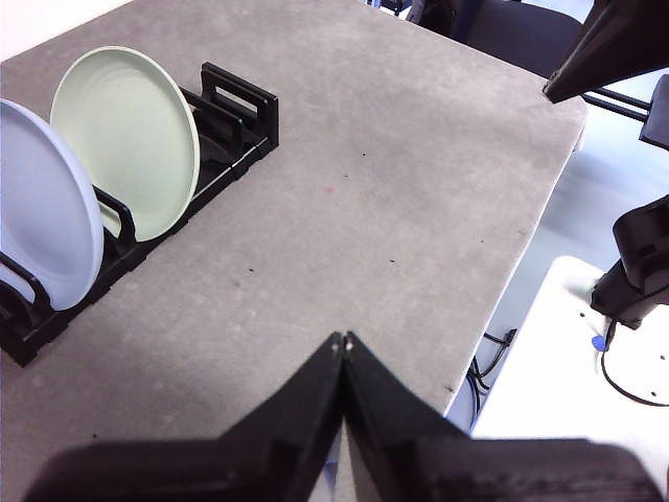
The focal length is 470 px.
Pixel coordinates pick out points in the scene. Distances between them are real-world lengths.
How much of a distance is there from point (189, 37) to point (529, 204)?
0.608 metres

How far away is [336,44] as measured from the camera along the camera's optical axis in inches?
32.80

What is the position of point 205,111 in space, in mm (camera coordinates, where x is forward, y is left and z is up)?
(595, 171, 176)

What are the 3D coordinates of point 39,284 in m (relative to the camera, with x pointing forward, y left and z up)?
(0.427, 0.271, -0.030)

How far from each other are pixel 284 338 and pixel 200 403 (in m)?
0.100

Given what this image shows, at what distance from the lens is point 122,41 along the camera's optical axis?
0.770 meters

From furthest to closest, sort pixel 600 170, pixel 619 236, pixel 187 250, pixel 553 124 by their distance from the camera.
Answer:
pixel 600 170
pixel 553 124
pixel 187 250
pixel 619 236

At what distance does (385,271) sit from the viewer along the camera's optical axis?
550mm

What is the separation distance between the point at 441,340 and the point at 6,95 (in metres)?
0.672

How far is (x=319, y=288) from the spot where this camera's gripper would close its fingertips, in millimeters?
396

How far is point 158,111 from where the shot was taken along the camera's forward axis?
1.572 feet

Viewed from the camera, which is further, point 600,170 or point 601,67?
point 600,170

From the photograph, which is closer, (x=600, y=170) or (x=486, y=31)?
(x=486, y=31)

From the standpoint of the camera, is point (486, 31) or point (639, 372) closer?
point (639, 372)

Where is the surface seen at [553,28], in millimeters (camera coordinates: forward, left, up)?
(1570, -694, 734)

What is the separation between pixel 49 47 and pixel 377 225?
1.940 ft

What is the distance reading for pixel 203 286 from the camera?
1.692 feet

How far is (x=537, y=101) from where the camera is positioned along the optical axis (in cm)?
79.3

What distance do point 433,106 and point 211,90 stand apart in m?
0.340

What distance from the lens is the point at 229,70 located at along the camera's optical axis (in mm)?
756

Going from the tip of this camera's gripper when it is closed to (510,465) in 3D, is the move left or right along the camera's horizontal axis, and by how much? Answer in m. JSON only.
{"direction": "right", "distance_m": 0.019}

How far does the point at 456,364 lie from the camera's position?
49.1 cm

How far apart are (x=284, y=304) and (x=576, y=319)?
1.079 ft

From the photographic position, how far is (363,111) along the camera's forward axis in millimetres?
730

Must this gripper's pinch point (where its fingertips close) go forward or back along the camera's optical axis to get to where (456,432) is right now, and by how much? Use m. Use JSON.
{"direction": "back", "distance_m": 0.053}

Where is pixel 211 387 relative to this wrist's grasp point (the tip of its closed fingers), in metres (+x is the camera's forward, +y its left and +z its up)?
(0.317, 0.124, -0.101)

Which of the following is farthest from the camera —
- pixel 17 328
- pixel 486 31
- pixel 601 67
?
pixel 486 31
